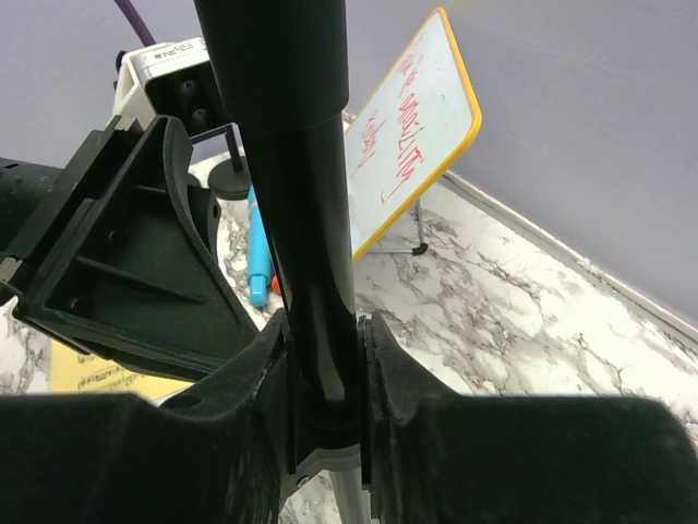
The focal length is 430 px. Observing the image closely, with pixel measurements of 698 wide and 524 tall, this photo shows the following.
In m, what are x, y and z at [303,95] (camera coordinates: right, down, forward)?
(-0.008, -0.027, 0.067)

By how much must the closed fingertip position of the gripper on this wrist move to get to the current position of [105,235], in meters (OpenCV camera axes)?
(-0.090, -0.031, 0.016)

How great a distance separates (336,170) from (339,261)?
0.072 ft

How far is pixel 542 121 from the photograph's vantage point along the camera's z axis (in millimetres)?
532

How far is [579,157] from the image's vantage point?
0.515 metres

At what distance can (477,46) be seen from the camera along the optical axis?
0.560 metres

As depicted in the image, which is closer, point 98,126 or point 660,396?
point 660,396

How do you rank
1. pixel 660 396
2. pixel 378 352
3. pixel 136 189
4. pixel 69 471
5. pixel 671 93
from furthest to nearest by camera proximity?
1. pixel 660 396
2. pixel 671 93
3. pixel 136 189
4. pixel 378 352
5. pixel 69 471

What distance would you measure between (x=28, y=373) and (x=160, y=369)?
428 millimetres

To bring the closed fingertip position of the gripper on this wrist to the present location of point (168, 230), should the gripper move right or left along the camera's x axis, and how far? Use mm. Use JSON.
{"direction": "left", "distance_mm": 70}

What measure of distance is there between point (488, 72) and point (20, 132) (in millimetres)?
694

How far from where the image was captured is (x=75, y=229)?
0.521ft

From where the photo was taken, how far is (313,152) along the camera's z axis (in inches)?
2.93

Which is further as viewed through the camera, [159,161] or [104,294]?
[159,161]

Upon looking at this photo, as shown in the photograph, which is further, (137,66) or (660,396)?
(660,396)

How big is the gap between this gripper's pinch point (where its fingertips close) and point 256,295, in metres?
0.394

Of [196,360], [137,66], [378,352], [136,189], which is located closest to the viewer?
[378,352]

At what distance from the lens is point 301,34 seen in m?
0.062

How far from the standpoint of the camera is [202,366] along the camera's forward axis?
153 mm

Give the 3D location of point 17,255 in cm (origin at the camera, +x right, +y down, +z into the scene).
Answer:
(-11.9, -0.3, 15.0)

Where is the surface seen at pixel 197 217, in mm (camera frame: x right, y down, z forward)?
(-80, -25, 221)

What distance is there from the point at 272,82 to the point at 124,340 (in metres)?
0.120

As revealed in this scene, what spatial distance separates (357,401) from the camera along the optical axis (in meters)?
0.124

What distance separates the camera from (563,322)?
0.499 metres

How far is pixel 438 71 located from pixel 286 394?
1.481 ft

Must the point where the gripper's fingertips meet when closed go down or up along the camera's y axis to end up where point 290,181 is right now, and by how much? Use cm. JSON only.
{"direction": "up", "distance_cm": 3.5}

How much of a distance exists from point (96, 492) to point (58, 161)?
829 mm
